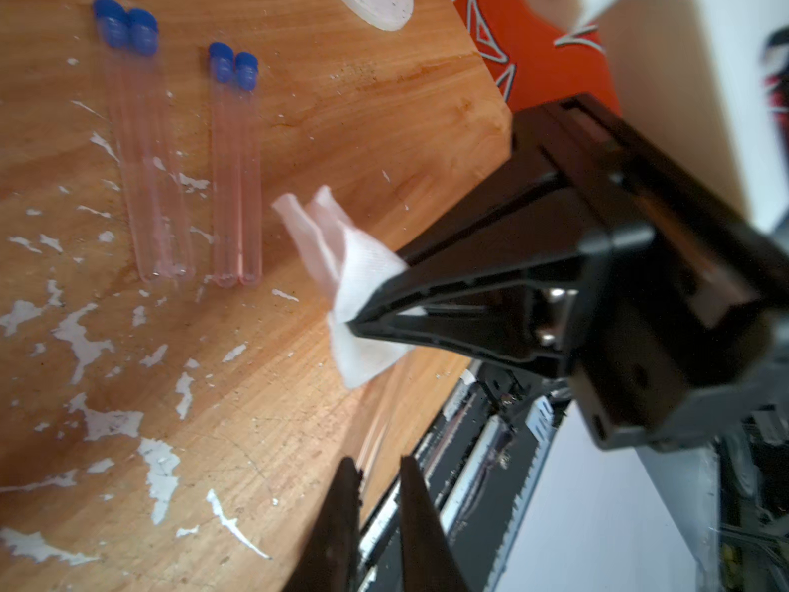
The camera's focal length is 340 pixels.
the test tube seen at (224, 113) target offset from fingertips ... 11.0 cm to the left / 8.2 cm up / 19.9 cm forward.
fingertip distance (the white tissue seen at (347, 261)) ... 6.0 cm.
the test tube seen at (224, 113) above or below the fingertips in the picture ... Above.
